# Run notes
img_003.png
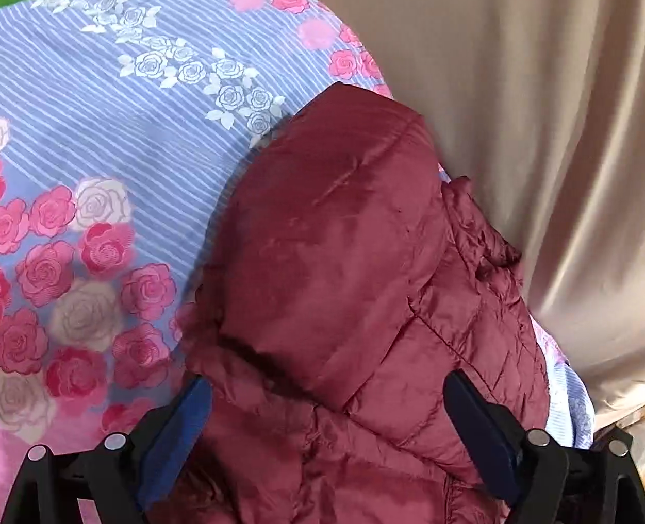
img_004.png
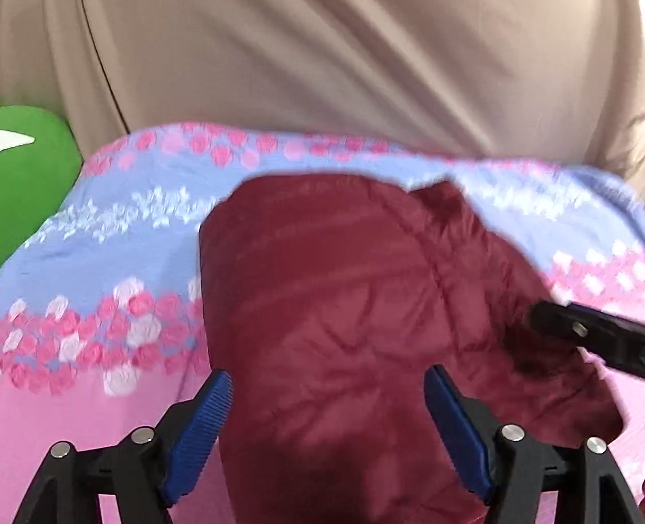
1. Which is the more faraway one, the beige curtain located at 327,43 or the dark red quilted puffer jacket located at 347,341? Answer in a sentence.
Of the beige curtain located at 327,43 and the dark red quilted puffer jacket located at 347,341, the camera is farther from the beige curtain.
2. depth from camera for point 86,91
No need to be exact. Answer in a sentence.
Point 86,91 is at a depth of 36 cm.
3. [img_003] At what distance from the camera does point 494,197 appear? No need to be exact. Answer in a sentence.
From where the picture was taken, point 494,197 is about 36 cm away.
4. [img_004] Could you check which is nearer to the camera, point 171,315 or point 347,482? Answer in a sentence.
Of point 347,482 and point 171,315, the one nearer the lens is point 347,482.
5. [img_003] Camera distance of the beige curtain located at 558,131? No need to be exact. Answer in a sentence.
The distance from the camera to the beige curtain located at 558,131 is 26 cm.
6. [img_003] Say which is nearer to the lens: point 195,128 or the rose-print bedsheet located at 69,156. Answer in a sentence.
Of point 195,128 and the rose-print bedsheet located at 69,156, the lower depth value goes to the rose-print bedsheet located at 69,156.
